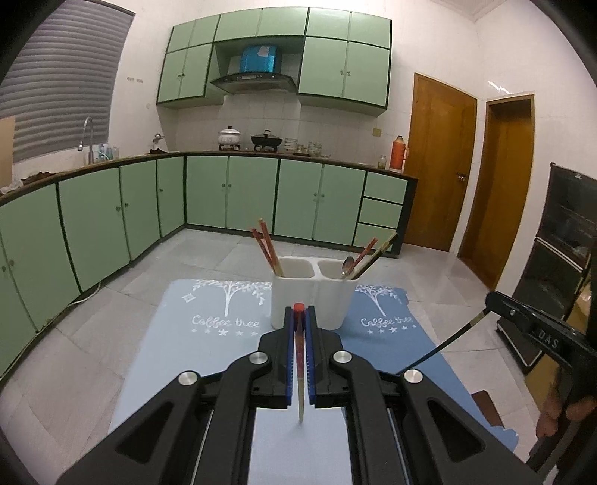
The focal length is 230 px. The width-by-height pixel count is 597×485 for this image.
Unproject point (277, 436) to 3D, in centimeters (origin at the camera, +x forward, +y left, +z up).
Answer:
(22.4, 2.7, -23.6)

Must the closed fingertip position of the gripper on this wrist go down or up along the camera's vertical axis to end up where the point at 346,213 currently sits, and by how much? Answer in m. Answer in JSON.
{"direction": "up", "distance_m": 0.380}

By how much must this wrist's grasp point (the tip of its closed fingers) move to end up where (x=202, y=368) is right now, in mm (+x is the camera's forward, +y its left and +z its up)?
(174, 150, -146)

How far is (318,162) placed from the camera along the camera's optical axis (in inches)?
70.11

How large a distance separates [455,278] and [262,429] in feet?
7.33

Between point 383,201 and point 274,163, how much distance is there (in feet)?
3.24

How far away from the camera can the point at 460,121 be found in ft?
5.99

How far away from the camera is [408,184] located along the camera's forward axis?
174.7cm

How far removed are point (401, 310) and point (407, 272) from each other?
4.928ft

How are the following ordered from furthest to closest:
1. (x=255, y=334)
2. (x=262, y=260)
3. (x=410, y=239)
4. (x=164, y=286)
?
1. (x=410, y=239)
2. (x=262, y=260)
3. (x=164, y=286)
4. (x=255, y=334)

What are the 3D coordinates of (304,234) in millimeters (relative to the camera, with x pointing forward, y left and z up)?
(2064, -56, 178)

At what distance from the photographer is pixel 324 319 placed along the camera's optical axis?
16.47 inches

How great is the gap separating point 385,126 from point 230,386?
8.473 feet

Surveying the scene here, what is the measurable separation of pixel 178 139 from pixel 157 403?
3.03 m

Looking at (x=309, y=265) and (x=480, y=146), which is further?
(x=480, y=146)

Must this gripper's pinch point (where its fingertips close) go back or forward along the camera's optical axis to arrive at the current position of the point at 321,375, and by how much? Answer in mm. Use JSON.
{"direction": "back", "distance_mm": 56}

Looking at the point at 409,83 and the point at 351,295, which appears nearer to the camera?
the point at 351,295

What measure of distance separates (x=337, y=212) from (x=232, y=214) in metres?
0.96

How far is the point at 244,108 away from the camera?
209.9cm

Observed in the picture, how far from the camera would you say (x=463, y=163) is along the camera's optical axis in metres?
2.04

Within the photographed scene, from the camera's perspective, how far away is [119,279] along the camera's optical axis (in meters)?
1.22

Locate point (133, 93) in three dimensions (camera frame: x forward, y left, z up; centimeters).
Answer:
(134.7, 158.9, 154.7)

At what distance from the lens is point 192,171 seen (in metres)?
1.92

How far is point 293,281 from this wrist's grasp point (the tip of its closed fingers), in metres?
0.23

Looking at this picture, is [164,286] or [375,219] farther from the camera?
[375,219]

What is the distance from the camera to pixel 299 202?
1947 mm

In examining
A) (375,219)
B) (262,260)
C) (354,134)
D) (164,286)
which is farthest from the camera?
(354,134)
